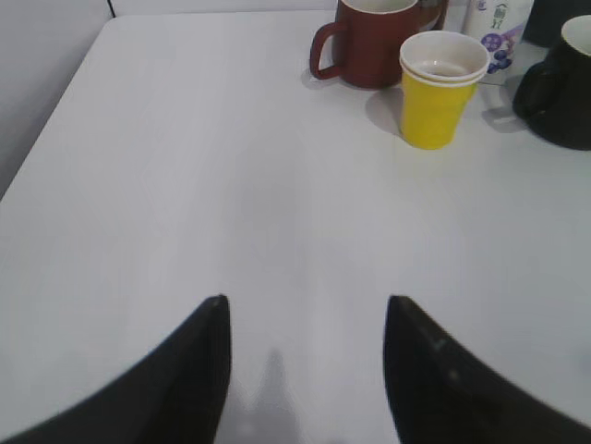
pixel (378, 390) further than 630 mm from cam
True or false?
False

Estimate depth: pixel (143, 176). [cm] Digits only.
40.8

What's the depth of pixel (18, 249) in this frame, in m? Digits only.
0.358

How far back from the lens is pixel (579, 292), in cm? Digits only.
31.4

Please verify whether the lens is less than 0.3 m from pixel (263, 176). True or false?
False

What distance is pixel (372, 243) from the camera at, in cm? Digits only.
34.8

